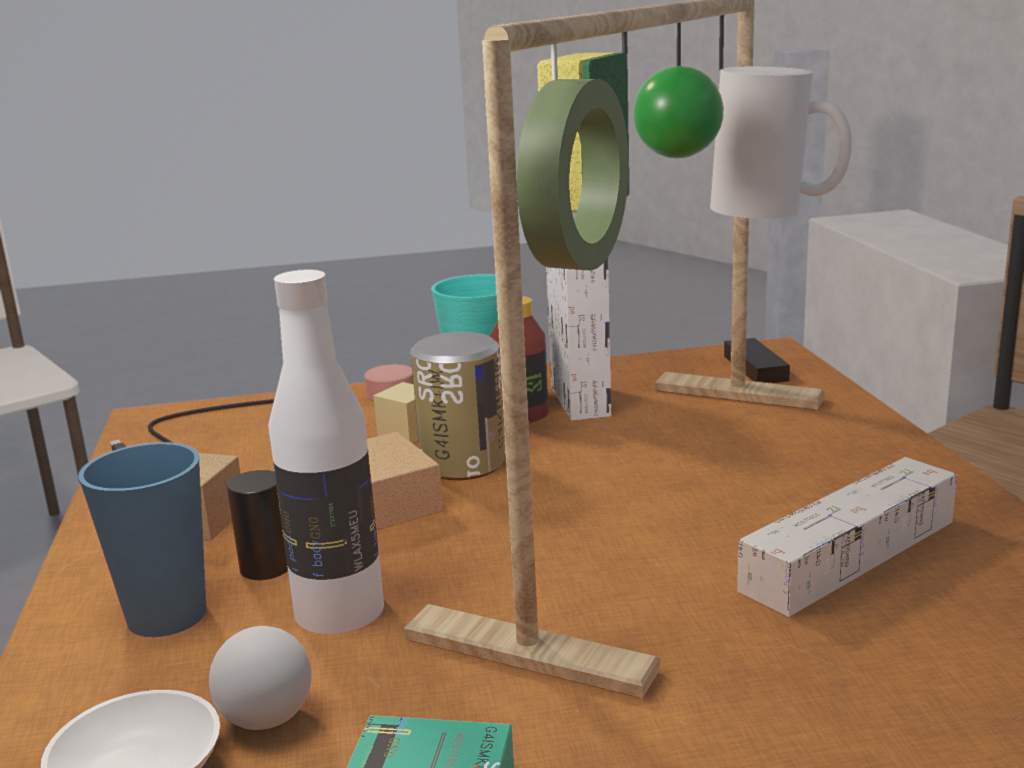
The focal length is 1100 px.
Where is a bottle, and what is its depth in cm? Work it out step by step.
Pixel: (322, 469)
Endpoints: (300, 270), (339, 632)
Size in the image = √((339 − 300)² + (632 − 270)²) = 364 px
Physical size ≈ 23.5 cm
Distance from the camera = focal length × physical size ÷ size in the image = 1100 × 23.5 ÷ 364 = 71.0 cm
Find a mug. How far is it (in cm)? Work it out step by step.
Pixel: (769, 142)
Endpoints: (778, 217), (789, 68)
Size in the image = √((789 − 778)² + (217 − 68)²) = 149 px
Physical size ≈ 11.7 cm
Distance from the camera = focal length × physical size ÷ size in the image = 1100 × 11.7 ÷ 149 = 86.4 cm
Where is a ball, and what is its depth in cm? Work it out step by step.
Pixel: (260, 678)
Endpoints: (223, 715), (297, 641)
Size in the image = √((297 − 223)² + (715 − 641)²) = 105 px
Physical size ≈ 5.5 cm
Distance from the camera = focal length × physical size ÷ size in the image = 1100 × 5.5 ÷ 105 = 57.6 cm
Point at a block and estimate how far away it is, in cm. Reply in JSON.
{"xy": [761, 363], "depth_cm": 110.4}
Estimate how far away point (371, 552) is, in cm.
71.1
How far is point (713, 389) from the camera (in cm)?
106.5
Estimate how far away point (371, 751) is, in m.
0.558
